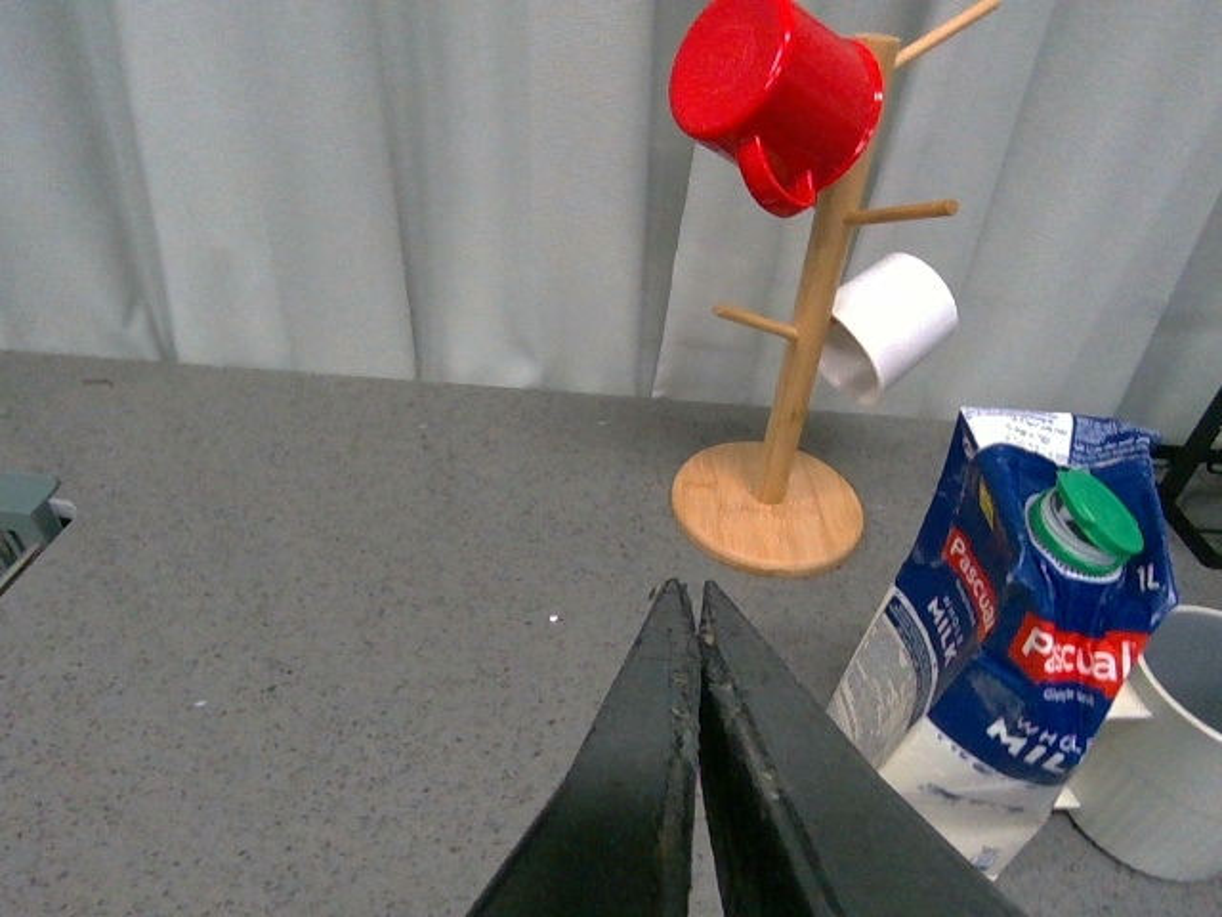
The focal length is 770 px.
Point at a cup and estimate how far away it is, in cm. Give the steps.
Location: (892, 314)
Edge pixels: (825, 376), (936, 272)
Apparent span = sqrt((936 - 825)**2 + (376 - 272)**2) = 152 px
Physical span ~ 9.2 cm
Depth = focal length * physical span / apparent span = 770 * 9.2 / 152 = 46.6 cm
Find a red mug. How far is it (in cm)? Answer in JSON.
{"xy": [778, 94], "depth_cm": 30.9}
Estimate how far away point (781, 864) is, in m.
0.063
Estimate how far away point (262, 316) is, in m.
0.609
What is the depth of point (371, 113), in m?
0.515
